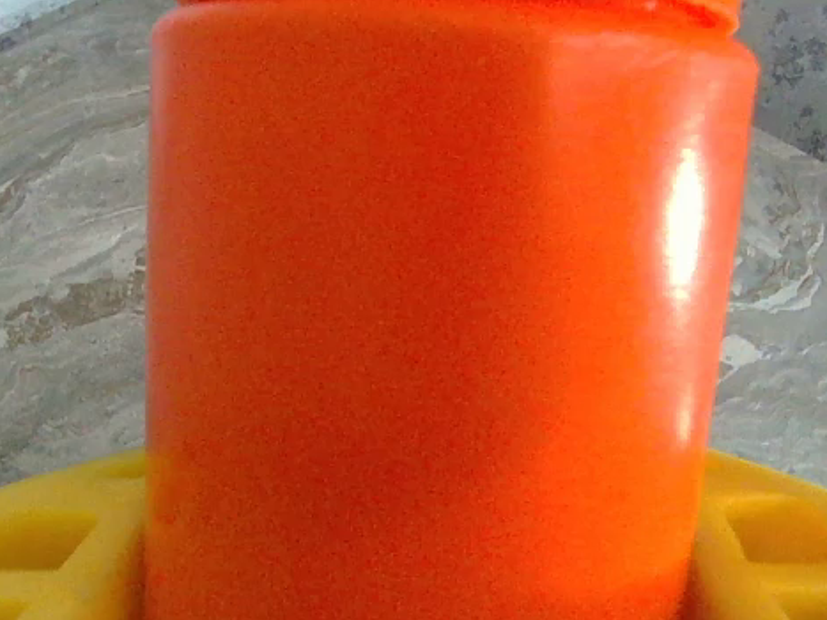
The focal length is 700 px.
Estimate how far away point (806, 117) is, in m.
0.59
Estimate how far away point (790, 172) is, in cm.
52.2
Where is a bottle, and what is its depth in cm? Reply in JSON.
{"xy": [441, 266], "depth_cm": 4.9}
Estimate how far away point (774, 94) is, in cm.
59.8
